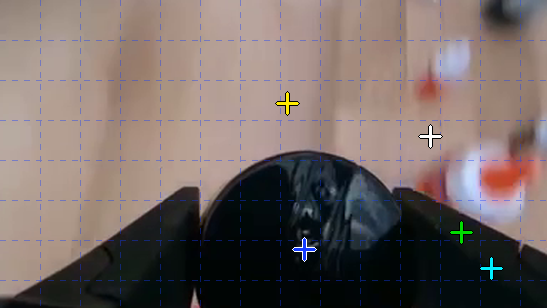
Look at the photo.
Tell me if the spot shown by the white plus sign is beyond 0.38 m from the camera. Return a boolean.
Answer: False
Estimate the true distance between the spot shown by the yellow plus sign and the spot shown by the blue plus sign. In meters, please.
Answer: 0.205 m
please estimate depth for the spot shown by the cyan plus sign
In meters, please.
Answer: 0.069 m
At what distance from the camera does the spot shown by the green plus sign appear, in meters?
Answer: 0.080 m
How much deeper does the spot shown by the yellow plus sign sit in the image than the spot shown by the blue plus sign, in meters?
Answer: 0.199 m
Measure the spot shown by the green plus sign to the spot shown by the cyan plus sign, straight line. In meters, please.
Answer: 0.011 m
